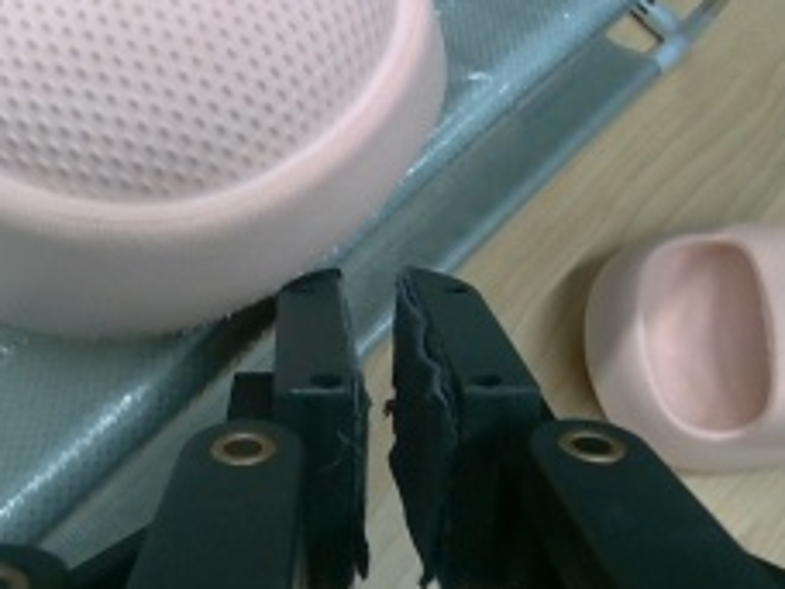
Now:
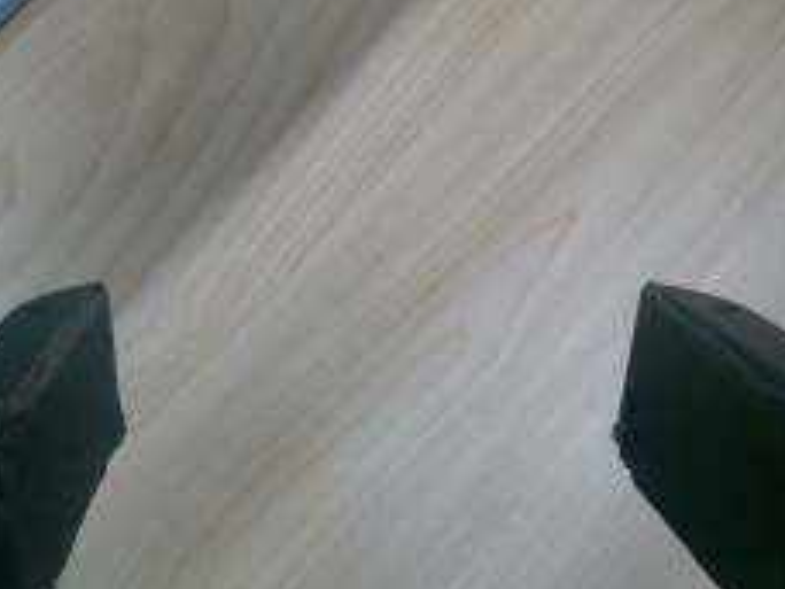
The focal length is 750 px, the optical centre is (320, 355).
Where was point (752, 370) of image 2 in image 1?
on the gripper
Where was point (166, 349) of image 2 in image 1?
out of view
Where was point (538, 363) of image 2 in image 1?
out of view
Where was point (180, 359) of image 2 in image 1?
out of view
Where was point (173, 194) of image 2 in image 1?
out of view
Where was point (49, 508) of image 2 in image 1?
on the gripper
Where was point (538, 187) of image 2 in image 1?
out of view
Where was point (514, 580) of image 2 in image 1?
out of view
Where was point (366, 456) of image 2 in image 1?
out of view
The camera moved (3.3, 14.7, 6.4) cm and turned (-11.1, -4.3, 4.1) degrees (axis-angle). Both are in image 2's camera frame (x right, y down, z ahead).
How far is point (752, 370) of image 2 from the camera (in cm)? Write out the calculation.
Match in image 1: it moves with the camera, so can't triangulate
Estimated depth ≈ 8.1 cm
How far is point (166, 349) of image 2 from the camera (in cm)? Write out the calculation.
Match in image 1: out of view, so can't triangulate
Estimated depth ≈ 20.9 cm
